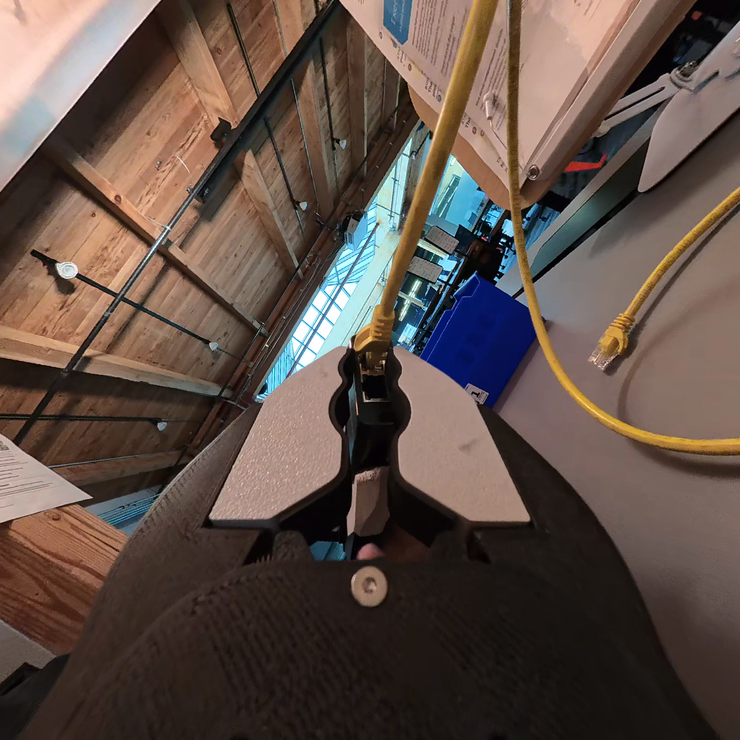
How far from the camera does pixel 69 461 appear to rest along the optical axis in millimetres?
3338

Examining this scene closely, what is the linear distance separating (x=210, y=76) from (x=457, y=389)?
3.50 m

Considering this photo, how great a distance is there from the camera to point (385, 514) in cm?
15.8

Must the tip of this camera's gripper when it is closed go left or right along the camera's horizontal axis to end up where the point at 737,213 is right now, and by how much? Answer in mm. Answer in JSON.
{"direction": "right", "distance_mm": 215}

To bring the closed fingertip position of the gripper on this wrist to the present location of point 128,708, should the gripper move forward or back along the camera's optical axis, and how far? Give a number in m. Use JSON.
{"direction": "back", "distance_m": 0.106}

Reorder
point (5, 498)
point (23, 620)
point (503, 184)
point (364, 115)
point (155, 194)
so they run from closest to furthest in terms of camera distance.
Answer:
point (503, 184)
point (23, 620)
point (5, 498)
point (155, 194)
point (364, 115)

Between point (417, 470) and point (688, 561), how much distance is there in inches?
5.04

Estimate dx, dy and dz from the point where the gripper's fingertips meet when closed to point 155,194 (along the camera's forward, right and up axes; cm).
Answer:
(260.1, -190.0, 154.8)

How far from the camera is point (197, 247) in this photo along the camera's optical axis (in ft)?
11.52

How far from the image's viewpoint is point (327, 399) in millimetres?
96

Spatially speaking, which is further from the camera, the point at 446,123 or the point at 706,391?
the point at 706,391

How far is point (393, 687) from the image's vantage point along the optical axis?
0.04 m

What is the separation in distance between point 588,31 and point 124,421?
4.83m

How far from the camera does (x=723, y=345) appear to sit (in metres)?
0.15

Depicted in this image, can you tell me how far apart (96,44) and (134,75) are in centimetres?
138.5

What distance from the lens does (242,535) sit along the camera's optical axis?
61 millimetres

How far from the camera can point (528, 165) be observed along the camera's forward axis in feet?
0.97

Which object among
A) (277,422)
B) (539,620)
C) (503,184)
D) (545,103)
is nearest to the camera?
(539,620)

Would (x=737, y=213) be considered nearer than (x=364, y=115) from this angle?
Yes

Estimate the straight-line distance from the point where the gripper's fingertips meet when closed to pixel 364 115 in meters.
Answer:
6.27

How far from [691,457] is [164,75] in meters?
3.62

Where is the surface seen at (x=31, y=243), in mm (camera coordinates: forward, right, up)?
(2141, -2333, 871)

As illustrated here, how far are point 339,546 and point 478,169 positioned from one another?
686 mm

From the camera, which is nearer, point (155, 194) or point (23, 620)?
point (23, 620)

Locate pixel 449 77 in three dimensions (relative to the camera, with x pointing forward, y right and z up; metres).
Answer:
(0.332, 0.085, 0.313)

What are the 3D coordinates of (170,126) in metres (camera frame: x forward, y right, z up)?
(2.593, -1.662, 2.029)

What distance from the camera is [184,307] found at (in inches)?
148.75
